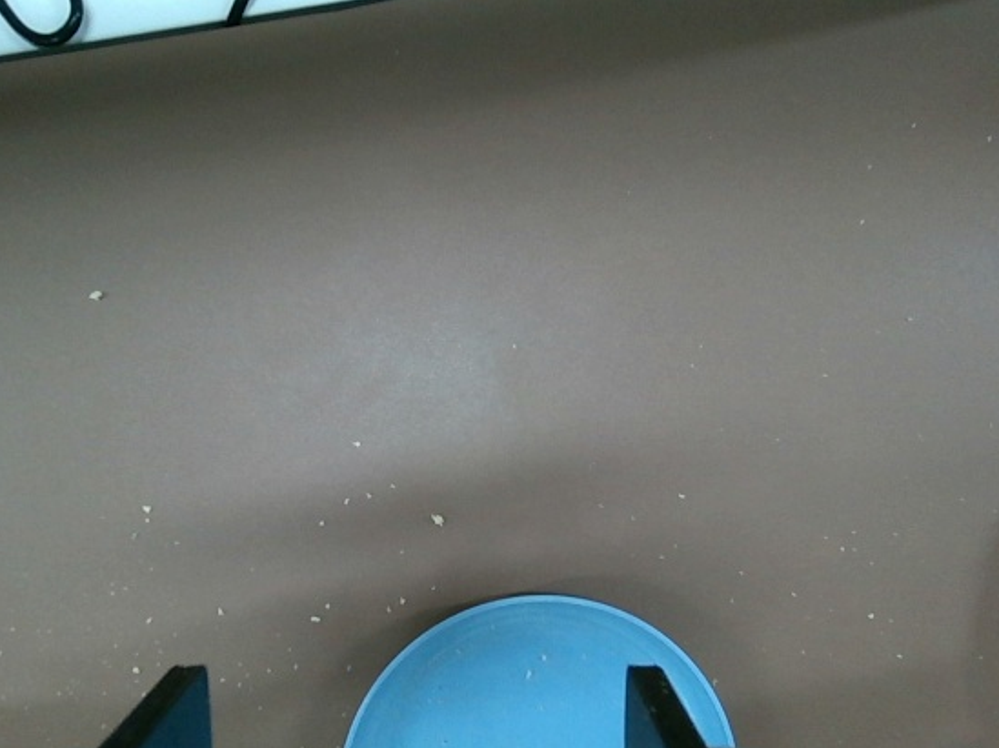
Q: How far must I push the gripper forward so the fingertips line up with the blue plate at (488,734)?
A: 18.8 centimetres
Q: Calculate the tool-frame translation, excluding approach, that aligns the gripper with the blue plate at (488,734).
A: 2.2 centimetres to the right, 12.0 centimetres down
